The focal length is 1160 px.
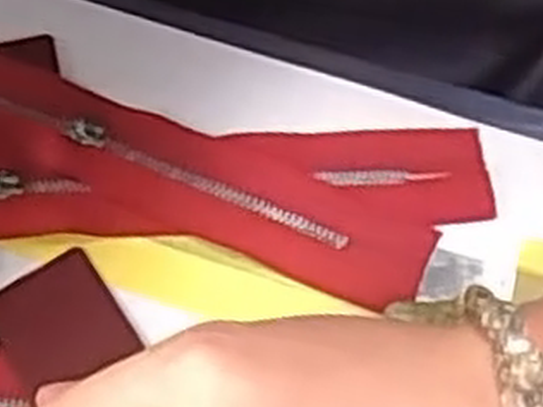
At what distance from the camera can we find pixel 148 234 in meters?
0.34

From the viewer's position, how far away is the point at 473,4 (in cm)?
37.4

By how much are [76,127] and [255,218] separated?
0.199 ft

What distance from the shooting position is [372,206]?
1.136ft

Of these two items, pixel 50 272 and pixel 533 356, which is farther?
pixel 50 272

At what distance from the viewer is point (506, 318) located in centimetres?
28.1

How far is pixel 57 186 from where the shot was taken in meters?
0.34

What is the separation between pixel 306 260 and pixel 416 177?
4.3 cm

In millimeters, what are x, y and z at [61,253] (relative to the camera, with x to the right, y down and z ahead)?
(-61, 15, 335)

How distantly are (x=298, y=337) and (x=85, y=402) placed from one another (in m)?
0.05

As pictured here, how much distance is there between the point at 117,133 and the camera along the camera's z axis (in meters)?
0.35

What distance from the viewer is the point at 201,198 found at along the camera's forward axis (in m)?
0.34

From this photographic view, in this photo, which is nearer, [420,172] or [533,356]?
[533,356]

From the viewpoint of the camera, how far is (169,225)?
341 mm

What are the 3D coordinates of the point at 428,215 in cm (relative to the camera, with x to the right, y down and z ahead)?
(4.5, 0.3, 34.6)

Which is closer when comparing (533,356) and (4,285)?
(533,356)

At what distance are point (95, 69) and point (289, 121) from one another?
2.79 inches

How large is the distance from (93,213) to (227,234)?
0.04 metres

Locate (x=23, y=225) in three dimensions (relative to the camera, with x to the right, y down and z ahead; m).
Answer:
(-0.073, 0.007, 0.335)

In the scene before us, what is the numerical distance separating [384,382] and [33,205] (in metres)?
0.12

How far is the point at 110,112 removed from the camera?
352 mm
